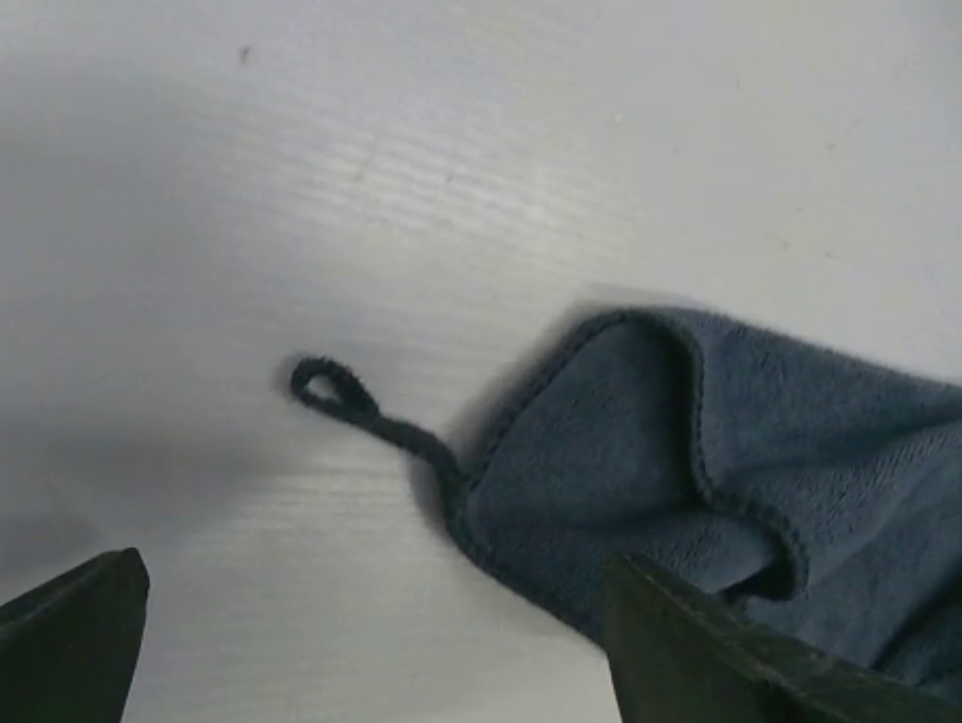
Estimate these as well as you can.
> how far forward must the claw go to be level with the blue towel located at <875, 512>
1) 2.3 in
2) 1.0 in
1)
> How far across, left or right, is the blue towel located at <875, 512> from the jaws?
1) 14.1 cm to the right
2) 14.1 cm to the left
1)
